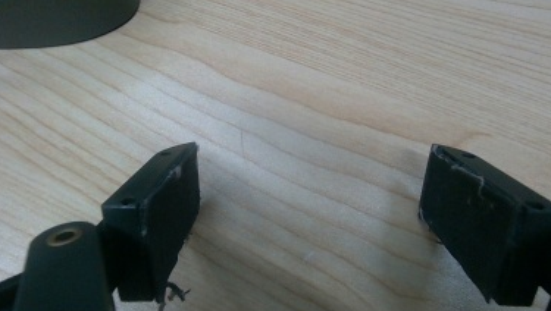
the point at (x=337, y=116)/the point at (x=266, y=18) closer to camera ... the point at (x=337, y=116)
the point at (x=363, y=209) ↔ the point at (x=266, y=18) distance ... 10 centimeters
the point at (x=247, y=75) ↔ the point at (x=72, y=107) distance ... 7 centimeters
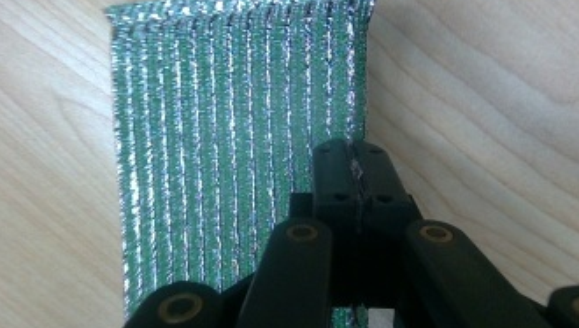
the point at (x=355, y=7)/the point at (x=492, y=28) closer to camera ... the point at (x=355, y=7)
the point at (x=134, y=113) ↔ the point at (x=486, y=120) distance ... 12 centimeters
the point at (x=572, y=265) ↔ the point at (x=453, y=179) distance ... 6 centimeters
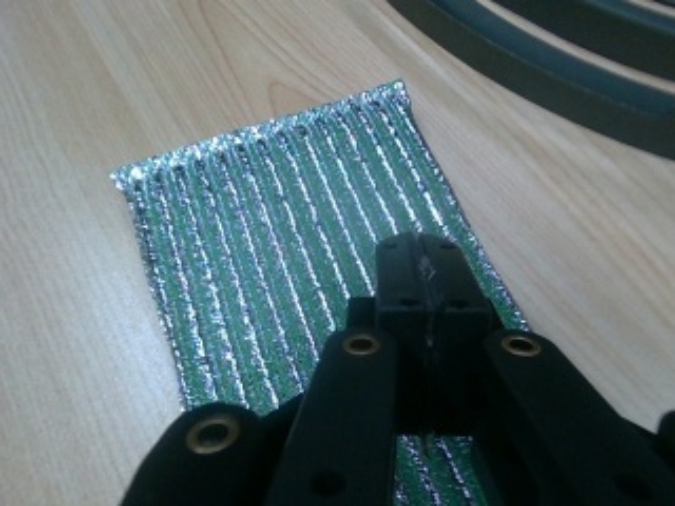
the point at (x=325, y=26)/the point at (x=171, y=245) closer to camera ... the point at (x=171, y=245)
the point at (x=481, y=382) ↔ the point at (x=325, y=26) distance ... 15 centimeters
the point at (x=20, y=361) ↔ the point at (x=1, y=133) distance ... 8 centimeters
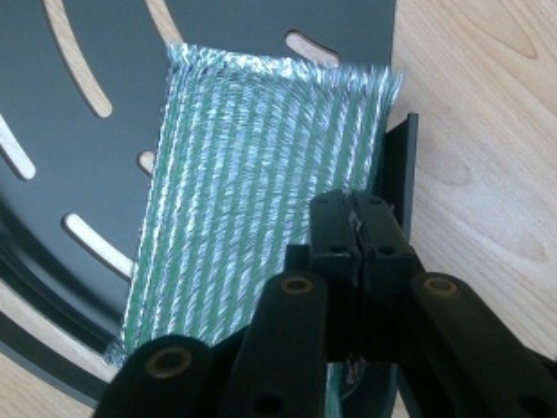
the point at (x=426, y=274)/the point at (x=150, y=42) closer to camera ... the point at (x=426, y=274)
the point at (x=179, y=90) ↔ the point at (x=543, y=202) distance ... 17 centimeters
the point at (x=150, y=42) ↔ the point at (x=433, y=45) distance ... 12 centimeters
